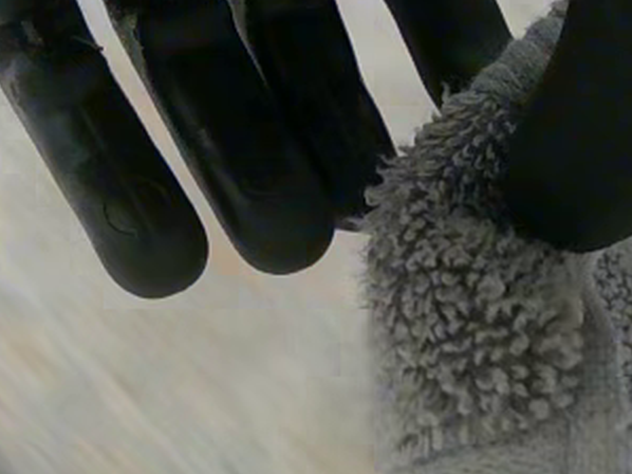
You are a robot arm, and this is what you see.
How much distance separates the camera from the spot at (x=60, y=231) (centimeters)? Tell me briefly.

Around 60 cm.

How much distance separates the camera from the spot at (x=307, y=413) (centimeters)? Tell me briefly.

Around 52 cm.

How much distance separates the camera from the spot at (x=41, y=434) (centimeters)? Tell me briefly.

Around 56 cm.

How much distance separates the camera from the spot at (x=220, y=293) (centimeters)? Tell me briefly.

Around 55 cm.

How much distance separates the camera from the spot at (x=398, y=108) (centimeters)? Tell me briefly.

Around 55 cm.

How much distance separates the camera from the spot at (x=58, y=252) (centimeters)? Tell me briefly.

Around 60 cm.

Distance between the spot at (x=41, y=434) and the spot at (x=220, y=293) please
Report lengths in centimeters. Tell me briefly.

Roughly 16 cm.

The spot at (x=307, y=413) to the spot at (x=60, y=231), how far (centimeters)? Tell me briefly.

Roughly 22 cm.

